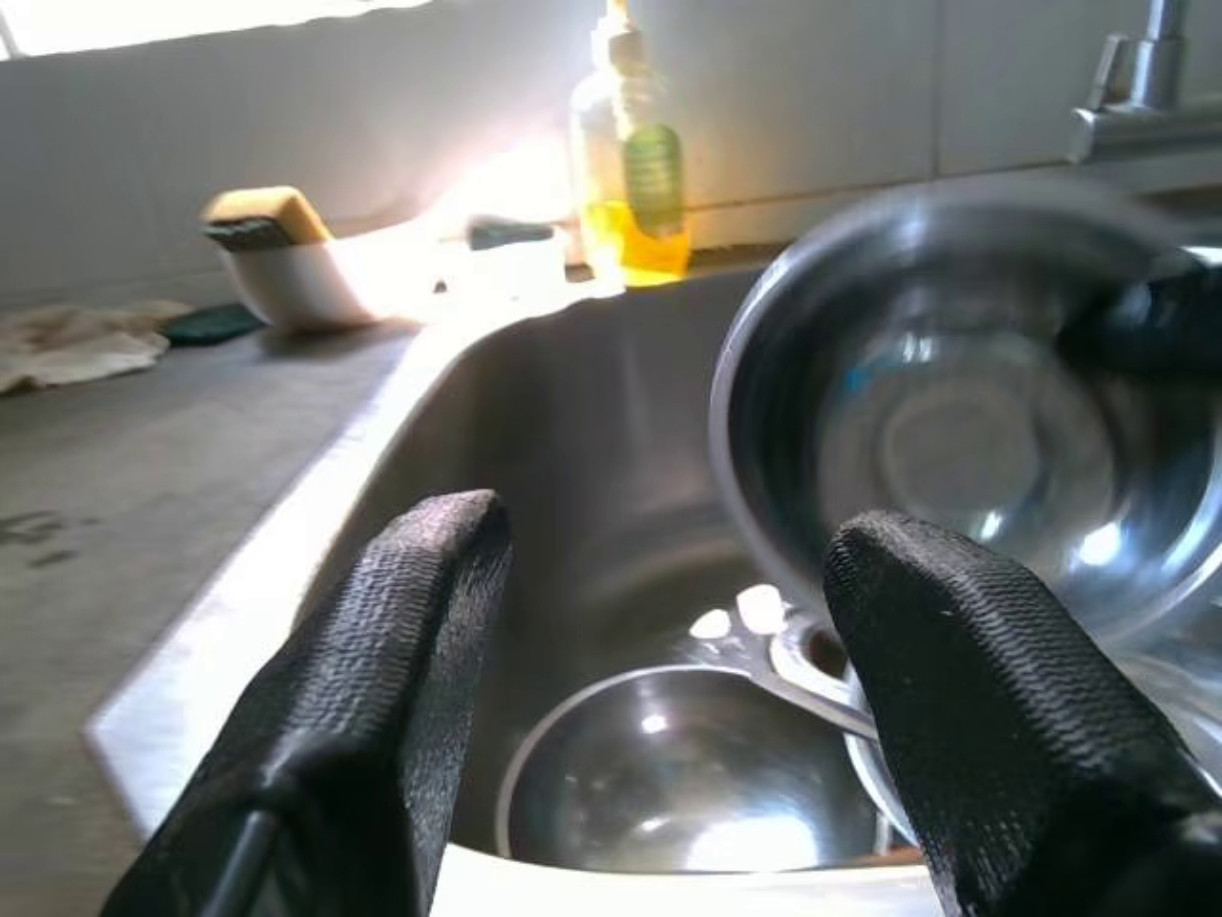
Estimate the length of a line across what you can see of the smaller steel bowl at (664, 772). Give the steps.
True size ~ 13.4 cm
Opposite edges: (522, 772), (852, 772)
Apparent size = 852 - 522 = 330 px
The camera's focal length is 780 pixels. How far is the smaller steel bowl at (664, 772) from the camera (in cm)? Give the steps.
Depth = focal length * true size / apparent size = 780 * 13.4 / 330 = 31.7 cm
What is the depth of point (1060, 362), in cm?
19.5
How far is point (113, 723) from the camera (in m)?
0.167
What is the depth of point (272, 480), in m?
0.285
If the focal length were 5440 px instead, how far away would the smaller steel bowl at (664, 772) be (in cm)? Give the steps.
Depth = focal length * true size / apparent size = 5440 * 13.4 / 330 = 220.9 cm
